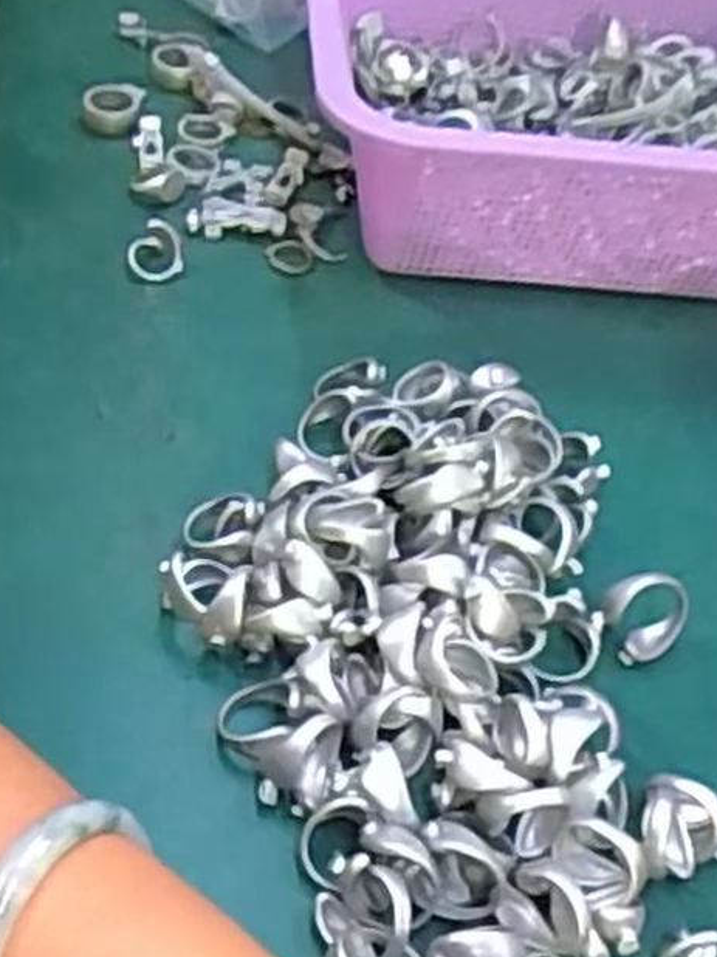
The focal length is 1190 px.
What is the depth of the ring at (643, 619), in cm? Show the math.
Edges: (644, 572), (644, 666)
Physical size ≈ 3.0 cm
Size in pixels = 666 − 572 = 94 px
Depth = focal length × physical size / size in pixels = 1190 × 3.0 / 94 = 38.0 cm
